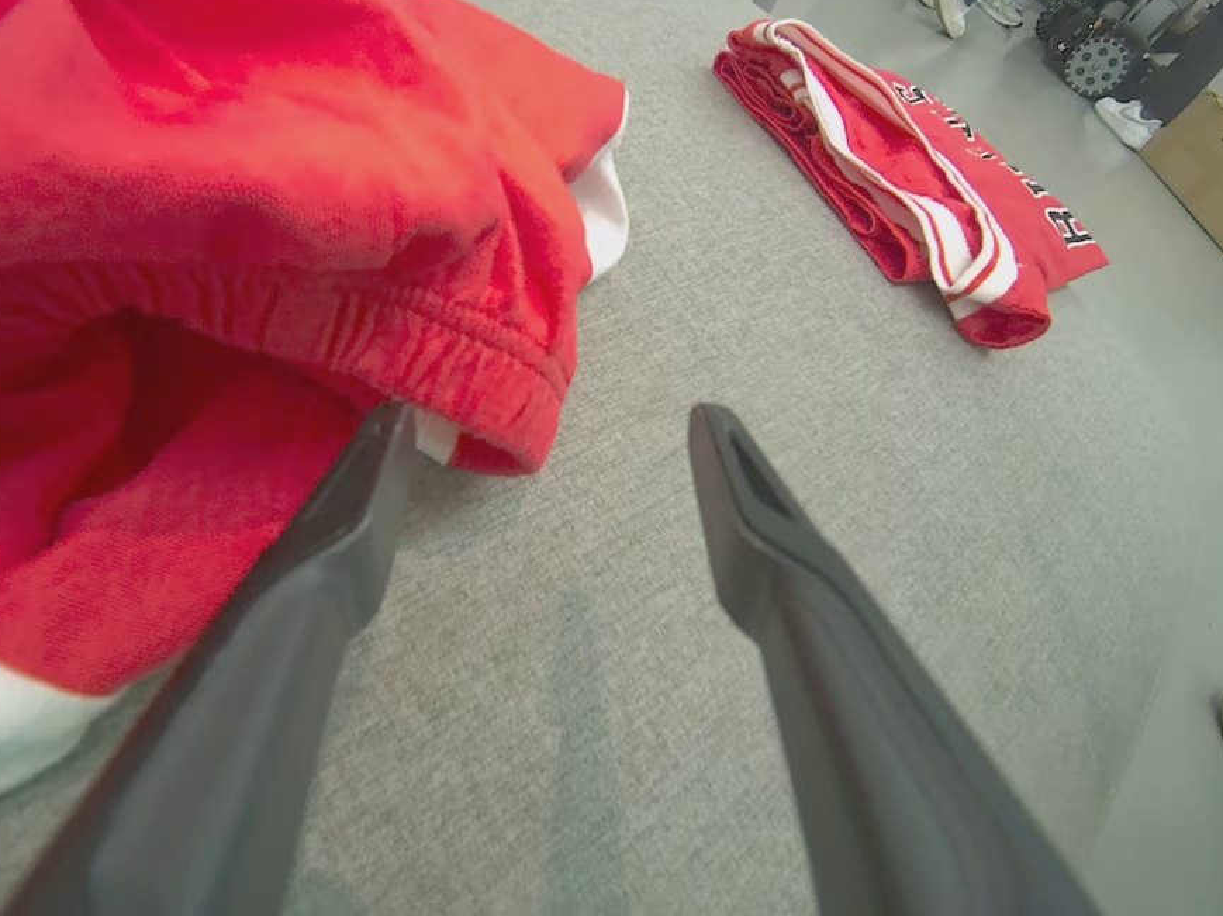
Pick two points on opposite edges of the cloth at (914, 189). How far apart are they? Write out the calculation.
Real span ≈ 18.8 cm
Edges: (732, 33), (1047, 302)
Apparent span = √((1047 - 732)² + (302 - 33)²) = 414 px
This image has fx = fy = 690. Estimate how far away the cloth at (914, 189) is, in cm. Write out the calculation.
Depth = focal length · real span / apparent span = 690 · 18.8 / 414 = 31.3 cm
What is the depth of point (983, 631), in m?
0.205
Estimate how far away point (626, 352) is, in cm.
20.1
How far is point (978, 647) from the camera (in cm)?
20.0
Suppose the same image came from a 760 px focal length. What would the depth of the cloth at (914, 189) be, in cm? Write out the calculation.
Depth = focal length · real span / apparent span = 760 · 18.8 / 414 = 34.5 cm
